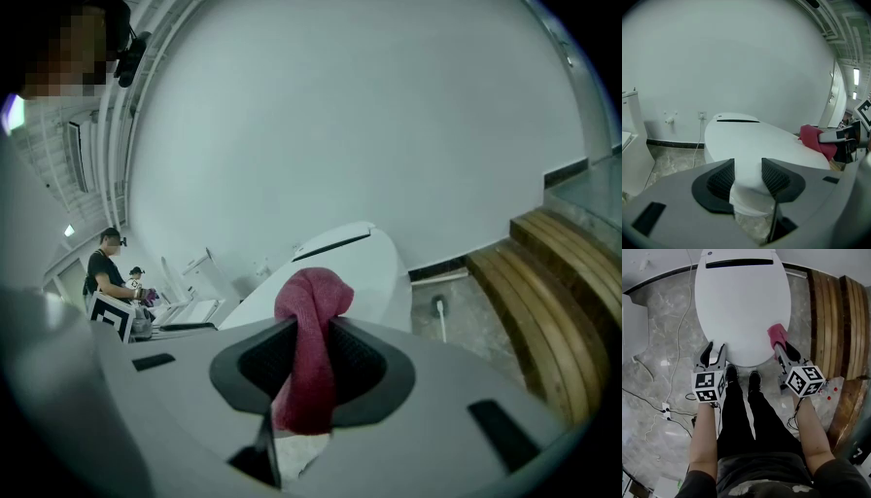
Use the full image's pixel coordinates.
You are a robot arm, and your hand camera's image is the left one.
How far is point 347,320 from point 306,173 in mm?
708

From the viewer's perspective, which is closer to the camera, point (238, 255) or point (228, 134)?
point (228, 134)

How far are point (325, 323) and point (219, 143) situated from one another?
1.097 meters

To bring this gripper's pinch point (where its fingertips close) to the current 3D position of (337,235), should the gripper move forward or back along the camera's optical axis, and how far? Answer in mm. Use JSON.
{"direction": "forward", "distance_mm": 457}

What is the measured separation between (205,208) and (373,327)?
1.327m

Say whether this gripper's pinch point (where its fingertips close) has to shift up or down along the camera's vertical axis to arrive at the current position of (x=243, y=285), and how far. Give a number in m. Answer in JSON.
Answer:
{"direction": "down", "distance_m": 0.326}

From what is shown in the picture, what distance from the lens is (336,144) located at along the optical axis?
1.868 ft

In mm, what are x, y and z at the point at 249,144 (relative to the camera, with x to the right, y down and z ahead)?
(-344, -558, 673)

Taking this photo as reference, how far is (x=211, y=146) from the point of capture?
73.7cm

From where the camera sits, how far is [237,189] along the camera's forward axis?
0.836 m

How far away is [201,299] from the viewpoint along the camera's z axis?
1.024 m

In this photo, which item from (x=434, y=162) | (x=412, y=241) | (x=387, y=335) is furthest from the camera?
(x=412, y=241)

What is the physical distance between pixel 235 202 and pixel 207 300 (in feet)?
2.513

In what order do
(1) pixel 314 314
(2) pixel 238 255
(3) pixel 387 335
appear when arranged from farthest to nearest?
1. (2) pixel 238 255
2. (1) pixel 314 314
3. (3) pixel 387 335

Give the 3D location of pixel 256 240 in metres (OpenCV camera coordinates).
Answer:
(-0.381, -0.046, 0.978)

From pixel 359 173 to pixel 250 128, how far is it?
62.2 centimetres

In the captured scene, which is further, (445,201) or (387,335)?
(445,201)

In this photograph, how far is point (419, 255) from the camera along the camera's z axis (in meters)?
0.687

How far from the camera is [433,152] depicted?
1.480 ft

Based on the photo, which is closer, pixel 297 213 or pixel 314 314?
pixel 314 314

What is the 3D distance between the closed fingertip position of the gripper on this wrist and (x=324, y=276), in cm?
3.5

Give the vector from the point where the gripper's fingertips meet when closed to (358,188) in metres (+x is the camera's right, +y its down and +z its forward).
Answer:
(0.219, -0.318, 0.531)

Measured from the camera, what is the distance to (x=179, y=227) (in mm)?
1260

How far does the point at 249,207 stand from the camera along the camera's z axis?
0.872 m

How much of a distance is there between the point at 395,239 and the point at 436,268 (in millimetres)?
320

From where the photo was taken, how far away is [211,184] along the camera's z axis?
873mm

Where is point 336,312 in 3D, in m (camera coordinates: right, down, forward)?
(0.018, 0.049, 0.103)
